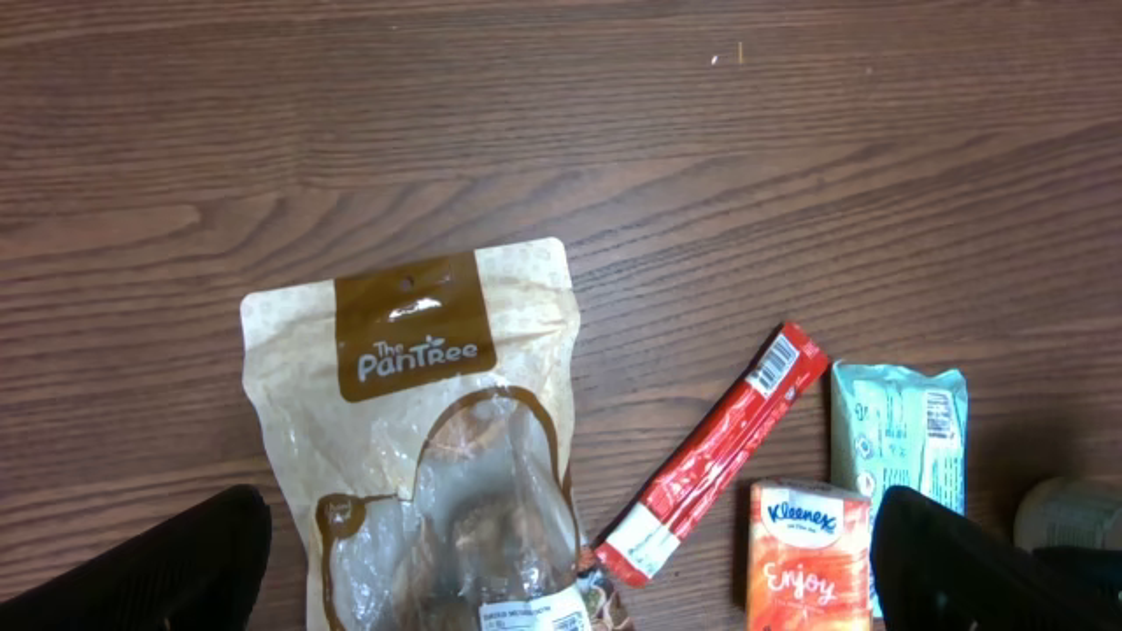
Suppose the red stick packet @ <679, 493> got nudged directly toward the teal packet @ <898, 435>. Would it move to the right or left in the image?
right

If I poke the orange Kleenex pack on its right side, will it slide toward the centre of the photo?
yes

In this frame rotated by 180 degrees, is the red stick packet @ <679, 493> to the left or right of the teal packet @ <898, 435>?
right

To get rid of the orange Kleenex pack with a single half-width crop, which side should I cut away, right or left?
right

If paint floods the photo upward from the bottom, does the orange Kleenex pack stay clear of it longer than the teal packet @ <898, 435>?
no

